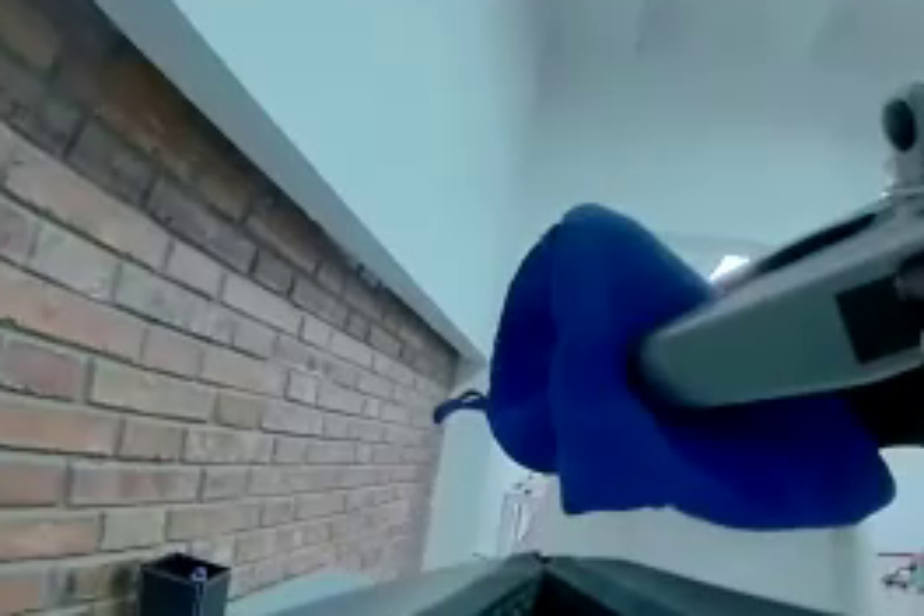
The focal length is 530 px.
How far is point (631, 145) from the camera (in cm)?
250.1
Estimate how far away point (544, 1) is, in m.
2.374
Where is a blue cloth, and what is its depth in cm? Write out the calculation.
Location: (600, 285)
Opposite edges: (508, 300), (828, 527)
Size in pixels = sqrt((828 - 508)^2 + (527 - 300)^2) = 392 px
Physical size: about 12.5 cm
Depth = focal length * physical size / size in pixels = 530 * 12.5 / 392 = 16.9 cm
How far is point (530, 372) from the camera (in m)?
0.174
